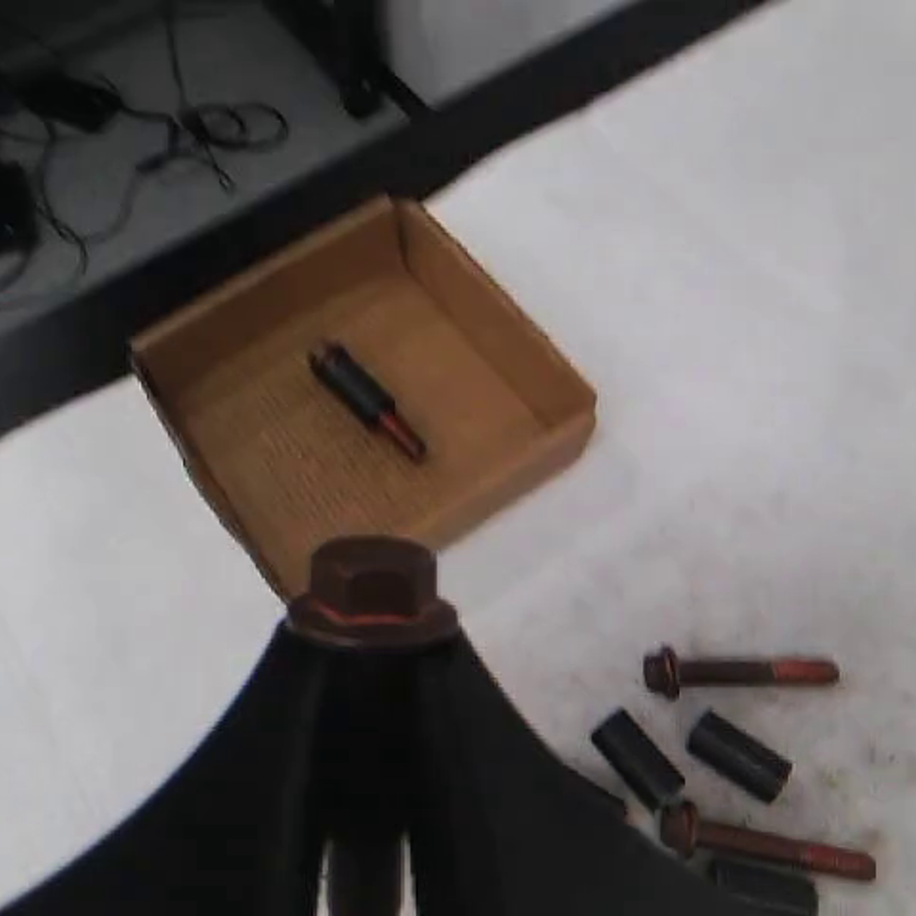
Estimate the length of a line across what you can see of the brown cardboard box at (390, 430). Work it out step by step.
Actual size ≈ 16.0 cm
Edge pixels: (284, 251), (454, 538)
Size in the image = sqrt((454 - 284)^2 + (538 - 251)^2) = 334 px
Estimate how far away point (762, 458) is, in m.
0.43
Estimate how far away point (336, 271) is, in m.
0.47
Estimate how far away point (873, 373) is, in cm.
44.5
